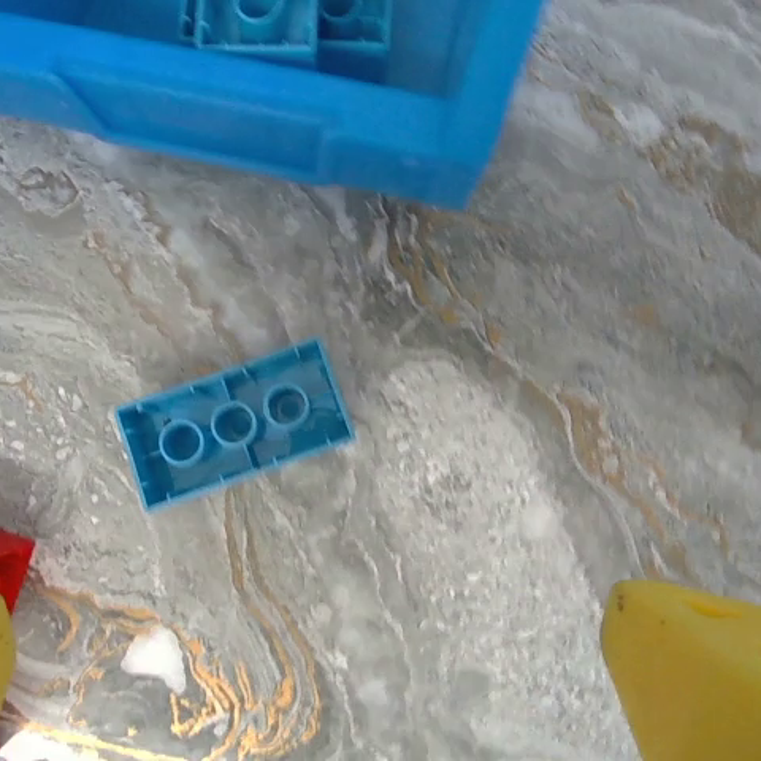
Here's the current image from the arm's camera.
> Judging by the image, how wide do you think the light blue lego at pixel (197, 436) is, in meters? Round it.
Around 0.03 m
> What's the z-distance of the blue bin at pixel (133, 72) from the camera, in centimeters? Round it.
Around 16 cm
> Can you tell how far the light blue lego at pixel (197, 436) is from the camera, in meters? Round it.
Around 0.19 m
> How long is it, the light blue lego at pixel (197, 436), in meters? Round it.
Around 0.07 m
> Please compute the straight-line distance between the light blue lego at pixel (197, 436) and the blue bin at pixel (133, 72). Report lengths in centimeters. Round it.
Around 10 cm
